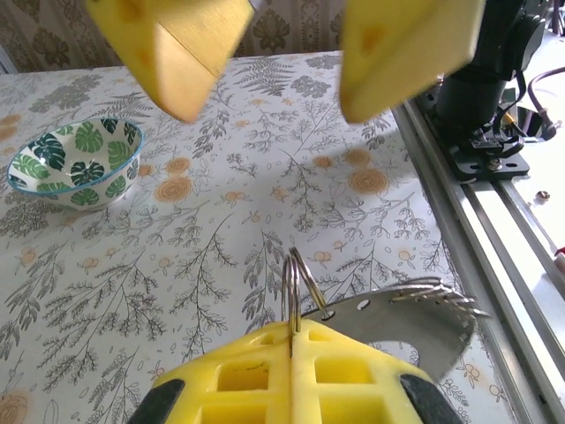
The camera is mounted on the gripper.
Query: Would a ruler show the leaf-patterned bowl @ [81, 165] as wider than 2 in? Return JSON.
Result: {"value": true}
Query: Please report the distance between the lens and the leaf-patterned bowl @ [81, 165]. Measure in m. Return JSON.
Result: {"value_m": 0.374}
